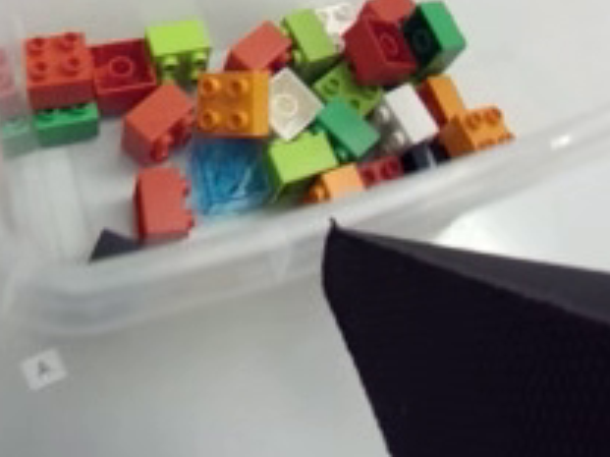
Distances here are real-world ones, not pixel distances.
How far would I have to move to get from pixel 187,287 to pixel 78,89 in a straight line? 7.2 inches.
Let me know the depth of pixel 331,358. 13.1 inches.
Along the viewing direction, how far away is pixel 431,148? 13.9 inches.
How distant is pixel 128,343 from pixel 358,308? 8.8 inches.
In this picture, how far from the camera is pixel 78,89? 11.7 inches.
